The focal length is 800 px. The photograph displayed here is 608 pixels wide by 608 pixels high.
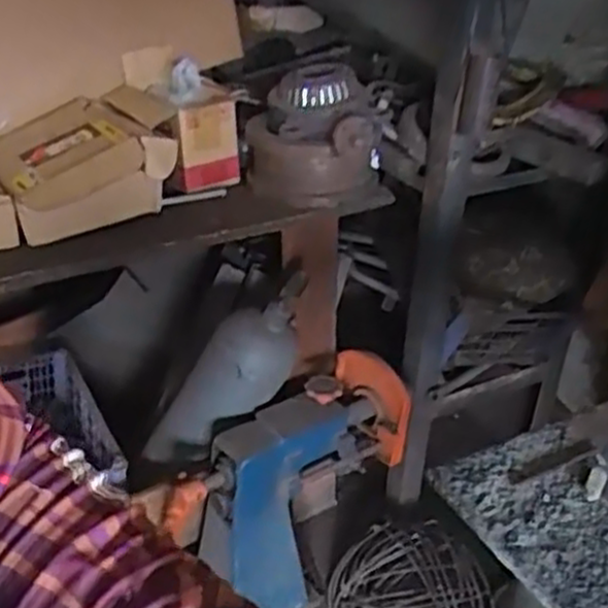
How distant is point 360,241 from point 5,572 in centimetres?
149.4

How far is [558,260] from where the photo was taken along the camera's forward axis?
4.910ft

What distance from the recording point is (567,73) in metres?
1.55

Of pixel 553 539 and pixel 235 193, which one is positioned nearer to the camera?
pixel 553 539

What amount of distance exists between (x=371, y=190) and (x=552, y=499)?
83.8cm

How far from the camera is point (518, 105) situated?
1.43 m

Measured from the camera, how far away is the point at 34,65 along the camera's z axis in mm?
1429

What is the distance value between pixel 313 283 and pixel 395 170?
0.23 metres

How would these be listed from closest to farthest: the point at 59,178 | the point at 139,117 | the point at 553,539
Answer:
1. the point at 553,539
2. the point at 59,178
3. the point at 139,117

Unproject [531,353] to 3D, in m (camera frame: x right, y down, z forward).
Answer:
(0.445, 0.101, 1.595)

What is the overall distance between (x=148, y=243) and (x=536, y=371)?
0.88 m

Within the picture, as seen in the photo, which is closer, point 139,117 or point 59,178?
point 59,178

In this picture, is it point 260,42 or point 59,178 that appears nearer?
point 59,178

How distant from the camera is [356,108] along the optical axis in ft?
4.03

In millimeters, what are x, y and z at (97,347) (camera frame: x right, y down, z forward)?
(-535, 113, 2026)

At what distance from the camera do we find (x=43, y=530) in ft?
0.96

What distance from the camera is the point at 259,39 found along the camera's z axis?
179.9 cm

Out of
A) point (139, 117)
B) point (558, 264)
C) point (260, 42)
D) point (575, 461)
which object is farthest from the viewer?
point (260, 42)

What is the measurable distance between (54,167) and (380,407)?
2.279 ft

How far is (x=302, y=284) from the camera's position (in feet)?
4.43

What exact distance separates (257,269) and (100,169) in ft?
1.60

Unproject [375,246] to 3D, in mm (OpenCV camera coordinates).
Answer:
(151, -120, 1744)

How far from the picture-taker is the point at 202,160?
4.424ft
